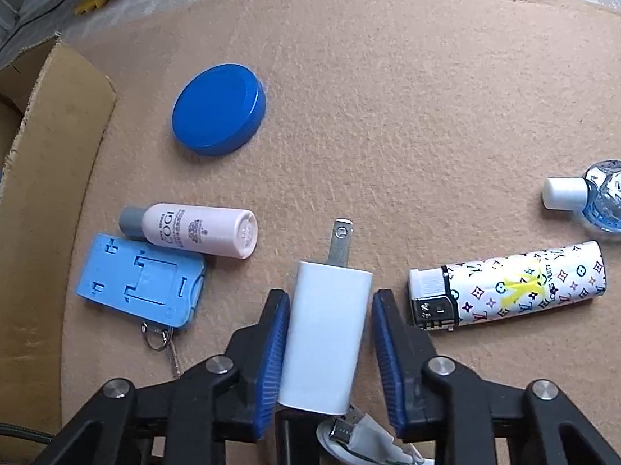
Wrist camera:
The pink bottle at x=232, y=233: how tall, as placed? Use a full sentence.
The pink bottle at x=232, y=233 stands 0.8 inches high.
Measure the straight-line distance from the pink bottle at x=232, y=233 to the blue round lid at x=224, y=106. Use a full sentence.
From the pink bottle at x=232, y=233 to the blue round lid at x=224, y=106 it is 2.6 inches.
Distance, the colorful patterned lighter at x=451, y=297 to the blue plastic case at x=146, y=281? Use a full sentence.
The segment joining the colorful patterned lighter at x=451, y=297 and the blue plastic case at x=146, y=281 has a length of 5.2 inches.
